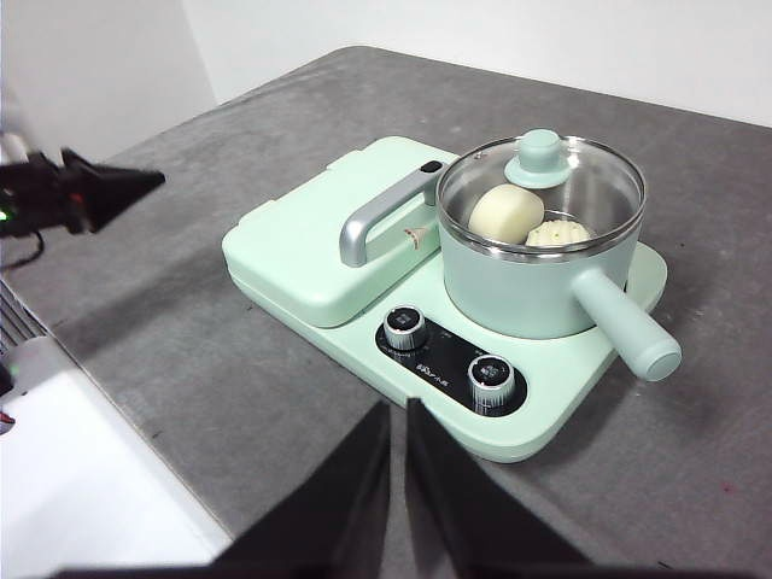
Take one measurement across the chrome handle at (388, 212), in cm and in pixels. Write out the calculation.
Real size ≈ 12.5 cm
Edges: (340, 254), (442, 166)
Apparent size = √((442 - 340)² + (254 - 166)²) = 135 px
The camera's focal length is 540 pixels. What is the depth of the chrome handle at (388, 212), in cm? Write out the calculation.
Distance = focal length · real size / apparent size = 540 · 12.5 / 135 = 50.0 cm
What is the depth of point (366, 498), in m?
0.084
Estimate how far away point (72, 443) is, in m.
0.475
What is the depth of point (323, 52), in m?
1.219
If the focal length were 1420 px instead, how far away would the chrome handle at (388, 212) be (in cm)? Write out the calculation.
Distance = focal length · real size / apparent size = 1420 · 12.5 / 135 = 131.5 cm
